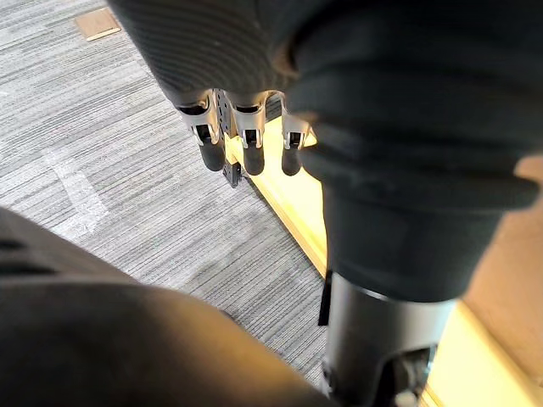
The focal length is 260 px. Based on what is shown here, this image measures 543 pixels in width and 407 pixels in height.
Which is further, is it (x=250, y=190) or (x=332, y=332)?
(x=250, y=190)

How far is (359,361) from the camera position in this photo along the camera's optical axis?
6.7 cm

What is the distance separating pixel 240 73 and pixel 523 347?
22.16 inches

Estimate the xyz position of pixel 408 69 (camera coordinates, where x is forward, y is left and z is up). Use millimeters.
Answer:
(44, -23, 24)

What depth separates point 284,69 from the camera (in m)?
0.07

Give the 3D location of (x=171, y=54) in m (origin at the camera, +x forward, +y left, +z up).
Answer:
(0.072, 0.030, 0.044)

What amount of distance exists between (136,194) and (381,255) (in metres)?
0.72

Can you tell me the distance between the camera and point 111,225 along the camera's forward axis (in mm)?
624

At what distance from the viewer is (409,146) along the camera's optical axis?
48 mm

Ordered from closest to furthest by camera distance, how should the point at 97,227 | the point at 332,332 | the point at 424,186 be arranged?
the point at 424,186 < the point at 332,332 < the point at 97,227

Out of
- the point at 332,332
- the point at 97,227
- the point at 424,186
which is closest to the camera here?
the point at 424,186

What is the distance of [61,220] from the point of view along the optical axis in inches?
24.23

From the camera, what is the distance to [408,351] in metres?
0.06

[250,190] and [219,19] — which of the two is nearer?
[219,19]

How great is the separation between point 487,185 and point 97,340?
0.265 ft

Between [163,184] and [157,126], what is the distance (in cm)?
18.5

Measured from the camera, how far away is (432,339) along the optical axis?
62 mm

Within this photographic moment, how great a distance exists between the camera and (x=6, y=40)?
2.472 ft

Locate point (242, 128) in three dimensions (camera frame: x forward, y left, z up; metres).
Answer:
(0.146, 0.020, 0.047)

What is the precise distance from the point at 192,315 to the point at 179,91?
0.256 feet

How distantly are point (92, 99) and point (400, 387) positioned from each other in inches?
37.29

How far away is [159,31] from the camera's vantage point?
64 mm

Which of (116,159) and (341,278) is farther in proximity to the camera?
(116,159)
